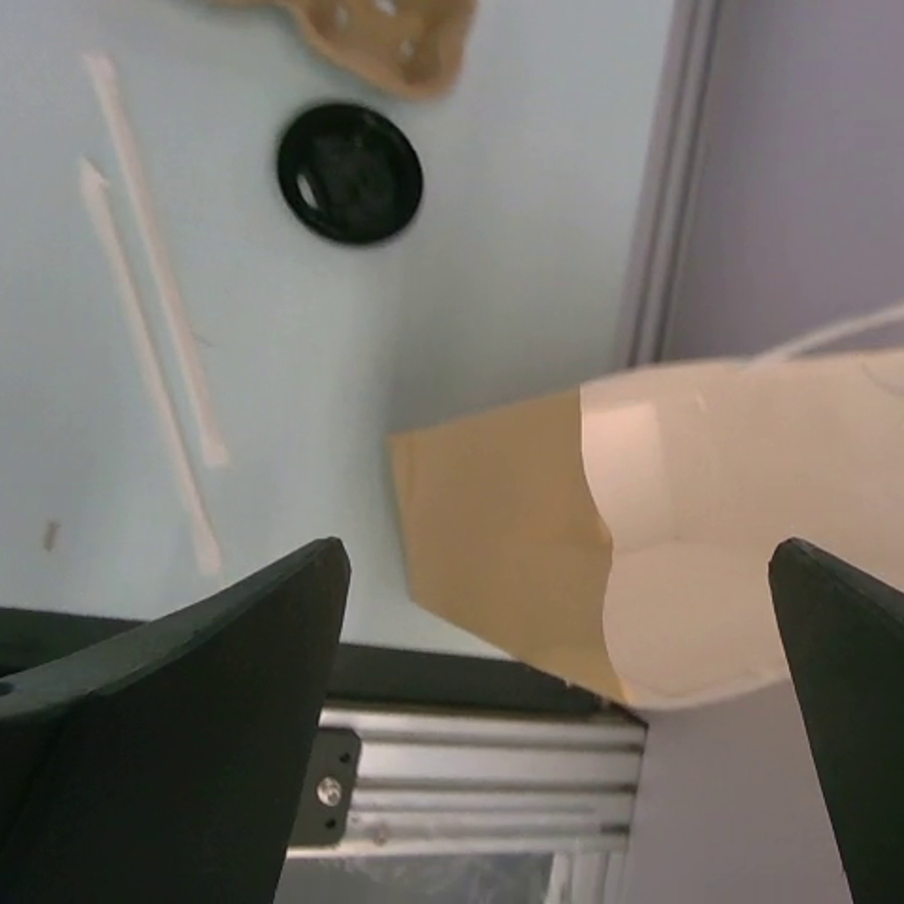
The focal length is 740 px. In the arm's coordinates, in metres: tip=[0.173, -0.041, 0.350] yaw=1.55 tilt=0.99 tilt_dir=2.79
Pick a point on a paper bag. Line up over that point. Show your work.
Paper bag: at (742, 509)
Spot straight below the gripper: (318, 499)
Gap right in the picture ≈ 0.116 m
Gap up in the picture ≈ 0.000 m
Picture right, in the arm's axes = (cos(yaw), sin(yaw)) = (cos(1.55), sin(1.55)) = (0.021, 1.000)
Picture up, in the arm's axes = (-sin(yaw), cos(yaw)) = (-1.000, 0.021)
Move = gap right × picture right + gap up × picture up = 0.116 × (0.021, 1.000) + 0.000 × (-1.000, 0.021) = (0.002, 0.116) m
New position = tip + move = (0.173, -0.041) + (0.002, 0.116) = (0.175, 0.075) m
Length of the move = √(0.002² + 0.116²) = 0.116 m
Already lined up (within 0.02 m)? 0.116 ≥ 0.02, so no
